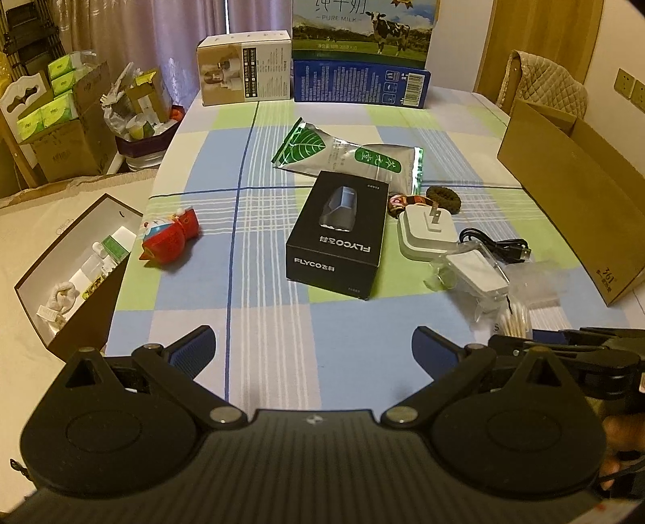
### Length of the straight line joining the blue box seen at (319,80) and the black Flyco box seen at (337,233)?
About 40.7 cm, straight-line.

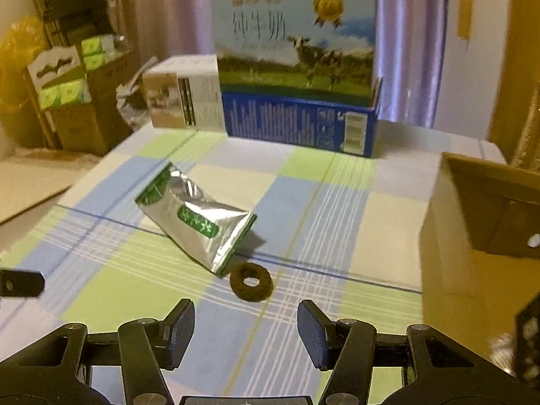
### Length of the straight line joining the cardboard box seen at (484,270) and the brown scrunchie seen at (247,270)?
About 29.6 cm, straight-line.

